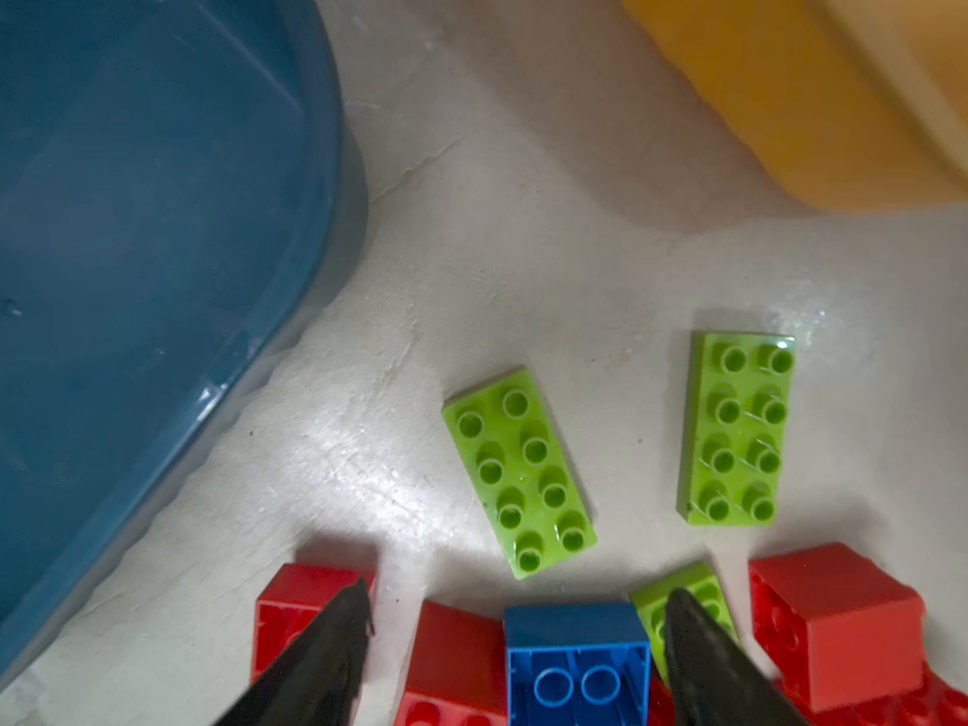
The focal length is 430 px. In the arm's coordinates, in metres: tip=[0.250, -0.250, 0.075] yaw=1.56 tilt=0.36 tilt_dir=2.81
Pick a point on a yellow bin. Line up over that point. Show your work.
Yellow bin: pixel (891, 105)
Going straight down, the gripper lands at: (504, 517)
Error right in the image ≈ 0.073 m
Error up in the image ≈ 0.100 m
Image right, in the arm's axes = (cos(yaw), sin(yaw)) = (cos(1.56), sin(1.56)) = (0.011, 1.000)
Image up, in the arm's axes = (-sin(yaw), cos(yaw)) = (-1.000, 0.011)
Move = error right × image right + error up × image up = 0.073 × (0.011, 1.000) + 0.100 × (-1.000, 0.011) = (-0.099, 0.074) m
New position = tip + move = (0.250, -0.250) + (-0.099, 0.074) = (0.151, -0.176) m
Distance to move = √((-0.099)² + 0.074²) = 0.124 m
Lined up already (within 0.02 m)? 0.124 ≥ 0.02, so no
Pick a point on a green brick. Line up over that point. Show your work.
Green brick: pixel (498, 424)
Going straight down, the gripper lands at: (504, 517)
Error right in the image ≈ -0.001 m
Error up in the image ≈ 0.028 m
Image right, in the arm's axes = (cos(yaw), sin(yaw)) = (cos(1.56), sin(1.56)) = (0.011, 1.000)
Image up, in the arm's axes = (-sin(yaw), cos(yaw)) = (-1.000, 0.011)
Move = error right × image right + error up × image up = -0.001 × (0.011, 1.000) + 0.028 × (-1.000, 0.011) = (-0.028, -0.001) m
New position = tip + move = (0.250, -0.250) + (-0.028, -0.001) = (0.222, -0.251) m
Distance to move = √((-0.028)² + (-0.001)²) = 0.028 m
Lined up already (within 0.02 m)? 0.028 ≥ 0.02, so no
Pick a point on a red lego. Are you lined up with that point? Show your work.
Red lego: pixel (452, 717)
Going straight down, the gripper lands at: (504, 517)
Error right in the image ≈ -0.017 m
Error up in the image ≈ -0.050 m
Image right, in the arm's axes = (cos(yaw), sin(yaw)) = (cos(1.56), sin(1.56)) = (0.011, 1.000)
Image up, in the arm's axes = (-sin(yaw), cos(yaw)) = (-1.000, 0.011)
Move = error right × image right + error up × image up = -0.017 × (0.011, 1.000) + (-0.050) × (-1.000, 0.011) = (0.050, -0.018) m
New position = tip + move = (0.250, -0.250) + (0.050, -0.018) = (0.300, -0.268) m
Distance to move = √(0.050² + (-0.018)²) = 0.053 m
Lined up (within 0.02 m)? 0.053 ≥ 0.02, so no
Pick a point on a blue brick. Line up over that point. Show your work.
Blue brick: pixel (575, 648)
Going straight down, the gripper lands at: (504, 517)
Error right in the image ≈ 0.022 m
Error up in the image ≈ -0.040 m
Image right, in the arm's axes = (cos(yaw), sin(yaw)) = (cos(1.56), sin(1.56)) = (0.011, 1.000)
Image up, in the arm's axes = (-sin(yaw), cos(yaw)) = (-1.000, 0.011)
Move = error right × image right + error up × image up = 0.022 × (0.011, 1.000) + (-0.040) × (-1.000, 0.011) = (0.040, 0.022) m
New position = tip + move = (0.250, -0.250) + (0.040, 0.022) = (0.290, -0.228) m
Distance to move = √(0.040² + 0.022²) = 0.046 m
Lined up already (within 0.02 m)? 0.046 ≥ 0.02, so no
